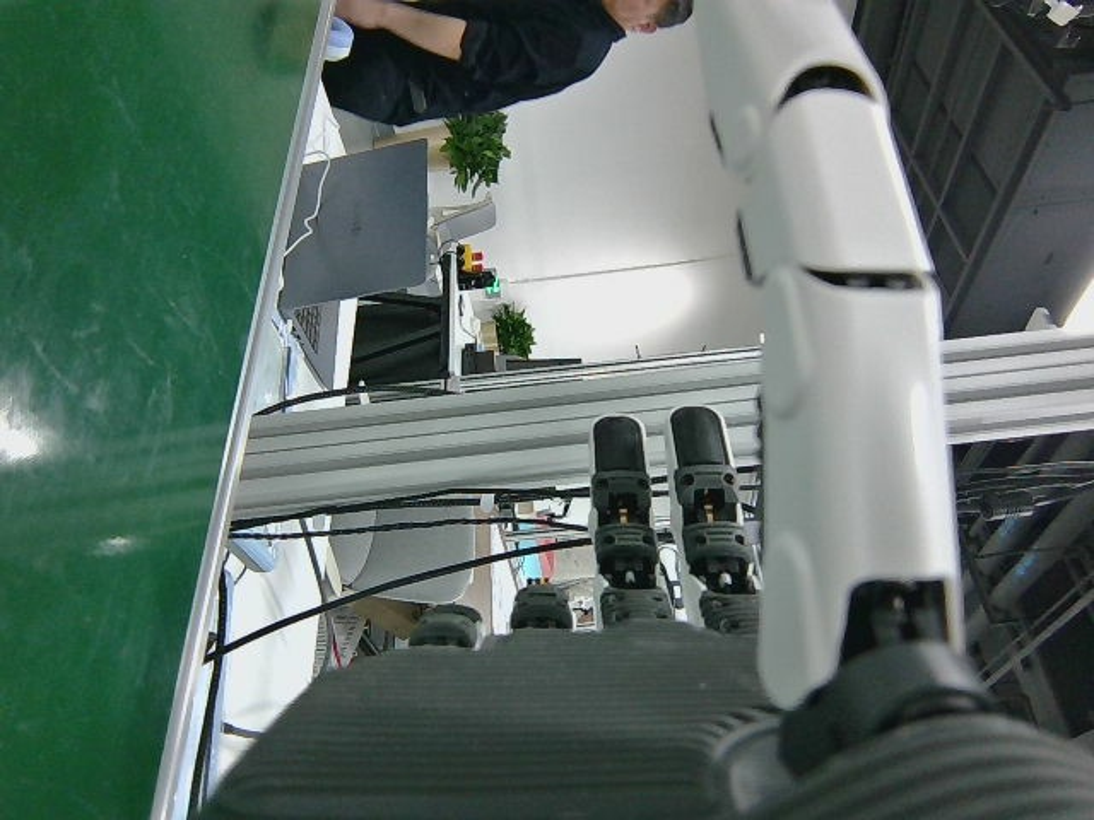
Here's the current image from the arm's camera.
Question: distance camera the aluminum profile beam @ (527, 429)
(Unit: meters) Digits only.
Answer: 0.486

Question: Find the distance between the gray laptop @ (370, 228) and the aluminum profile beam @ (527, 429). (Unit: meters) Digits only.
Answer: 0.820

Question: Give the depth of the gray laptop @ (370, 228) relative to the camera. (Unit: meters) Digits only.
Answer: 1.206

